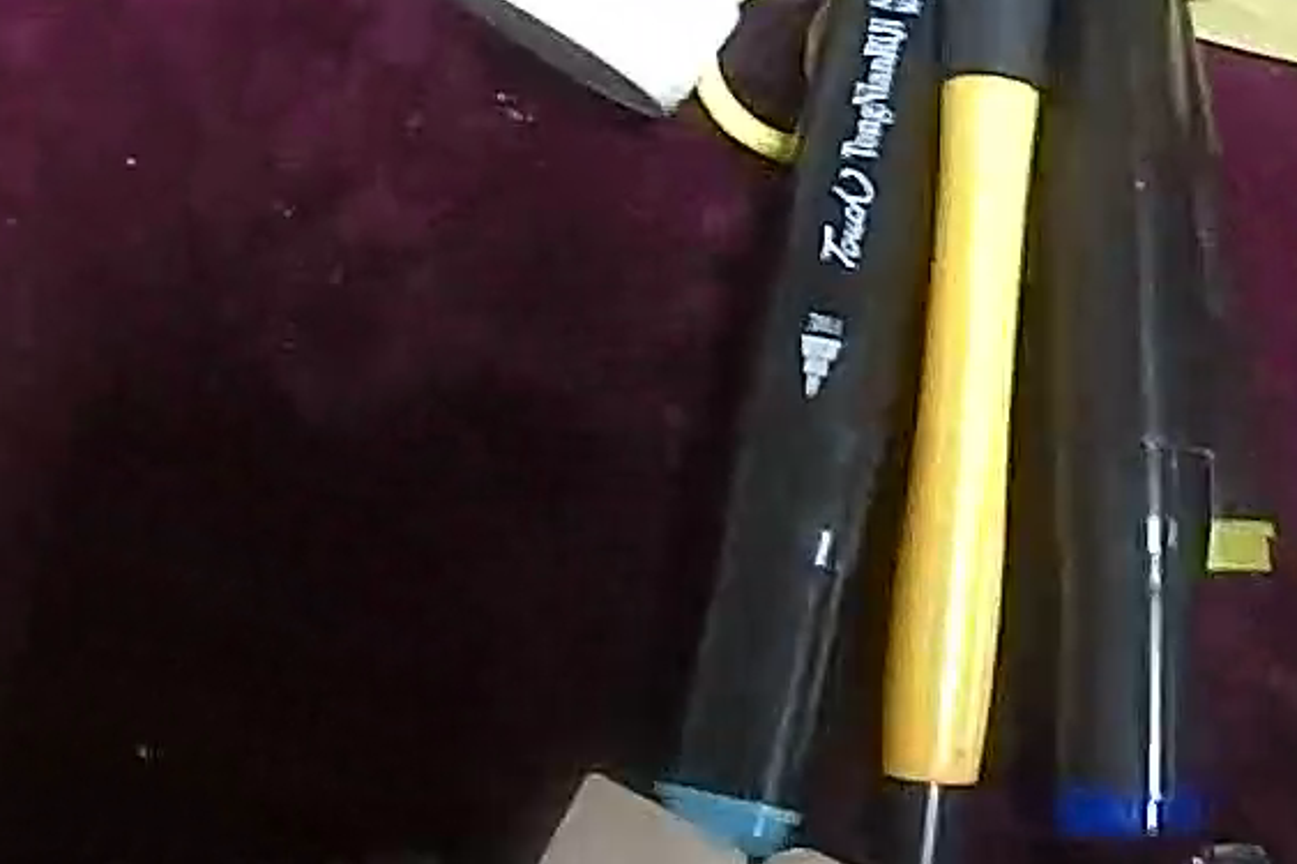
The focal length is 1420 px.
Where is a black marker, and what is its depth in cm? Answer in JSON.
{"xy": [837, 351], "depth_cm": 13.1}
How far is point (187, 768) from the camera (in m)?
0.121
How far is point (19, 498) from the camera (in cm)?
12.2
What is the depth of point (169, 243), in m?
0.133
